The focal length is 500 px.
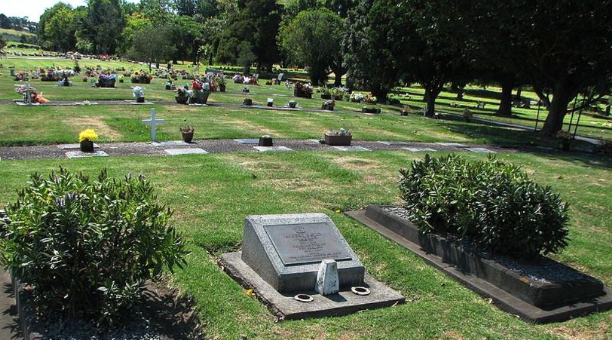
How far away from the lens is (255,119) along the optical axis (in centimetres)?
2150

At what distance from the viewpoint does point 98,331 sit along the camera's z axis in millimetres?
4297

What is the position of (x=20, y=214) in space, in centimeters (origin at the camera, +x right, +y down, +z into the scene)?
(-245, 38, 429)

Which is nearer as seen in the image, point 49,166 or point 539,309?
point 539,309

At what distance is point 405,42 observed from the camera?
31.1 metres

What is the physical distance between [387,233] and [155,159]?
6.55m

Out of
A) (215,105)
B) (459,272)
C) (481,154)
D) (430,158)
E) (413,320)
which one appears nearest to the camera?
(413,320)

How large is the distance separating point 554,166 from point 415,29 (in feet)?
60.3

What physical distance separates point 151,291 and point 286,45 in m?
55.4

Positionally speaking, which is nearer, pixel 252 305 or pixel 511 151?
pixel 252 305

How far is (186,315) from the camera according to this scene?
5.07m

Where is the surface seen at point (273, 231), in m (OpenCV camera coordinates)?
(-0.39, 0.76, 6.11)

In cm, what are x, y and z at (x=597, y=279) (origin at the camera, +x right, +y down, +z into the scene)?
(391, 146, 669)

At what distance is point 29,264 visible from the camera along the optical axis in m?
4.11

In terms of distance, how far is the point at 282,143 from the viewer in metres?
16.1

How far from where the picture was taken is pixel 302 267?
573 cm

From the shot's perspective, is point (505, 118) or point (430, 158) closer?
point (430, 158)

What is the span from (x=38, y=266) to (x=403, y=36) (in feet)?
97.5

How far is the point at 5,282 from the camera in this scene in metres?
5.47

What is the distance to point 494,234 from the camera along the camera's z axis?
6391 mm

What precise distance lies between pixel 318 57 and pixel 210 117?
36165 mm

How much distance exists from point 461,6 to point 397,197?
1411 centimetres

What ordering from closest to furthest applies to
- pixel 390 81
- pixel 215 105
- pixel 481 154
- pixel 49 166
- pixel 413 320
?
pixel 413 320 → pixel 49 166 → pixel 481 154 → pixel 215 105 → pixel 390 81
